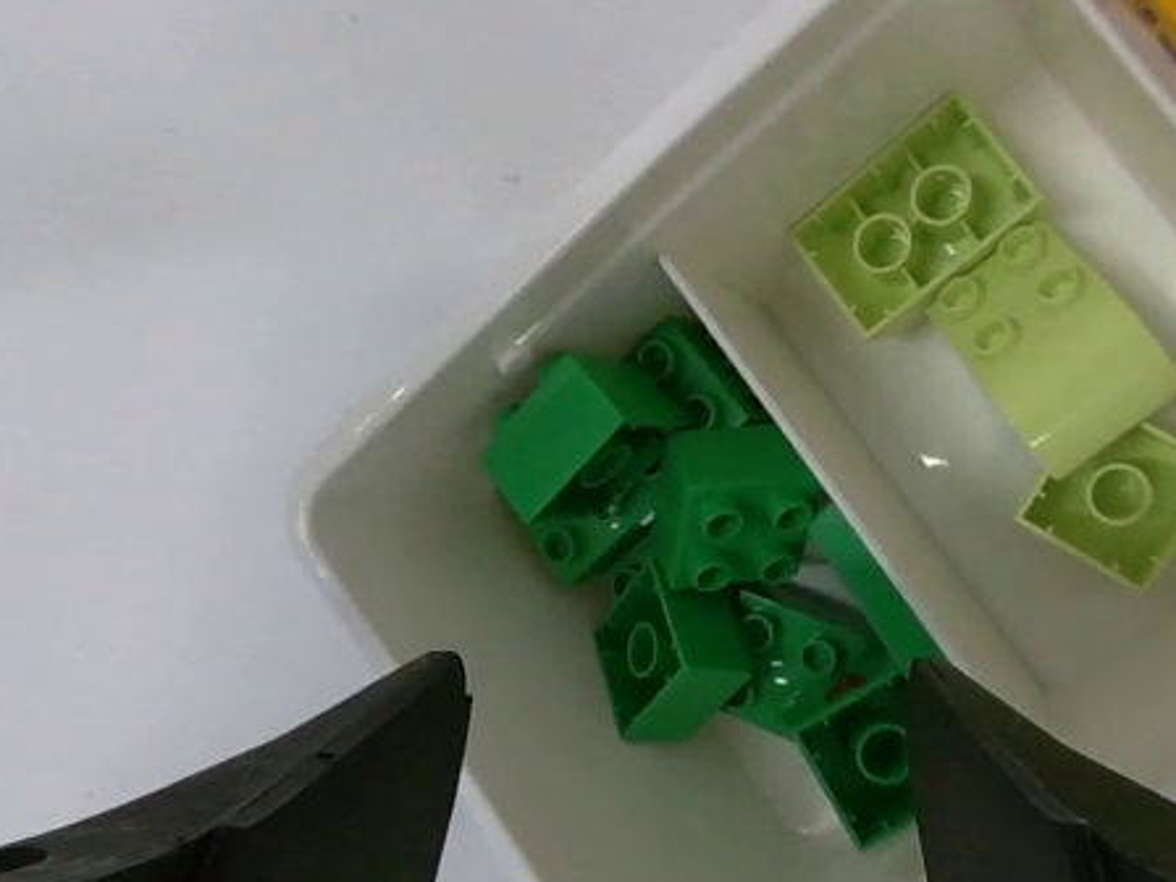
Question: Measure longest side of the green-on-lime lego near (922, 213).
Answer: 4.7 centimeters

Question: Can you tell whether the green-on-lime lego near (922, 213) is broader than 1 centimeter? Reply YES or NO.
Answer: YES

